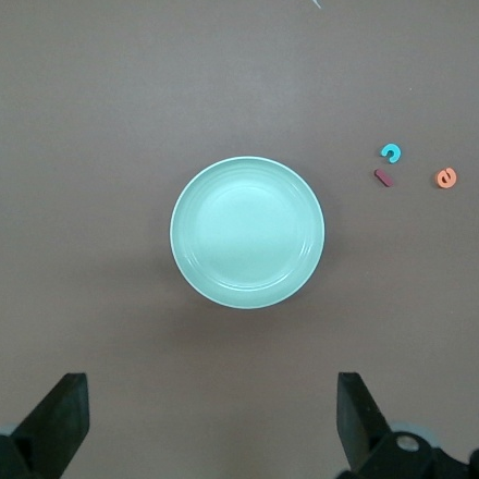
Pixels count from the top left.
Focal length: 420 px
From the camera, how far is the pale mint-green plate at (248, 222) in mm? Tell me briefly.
557 millimeters or so.

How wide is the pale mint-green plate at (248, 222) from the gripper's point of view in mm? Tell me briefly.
196 millimeters or so.

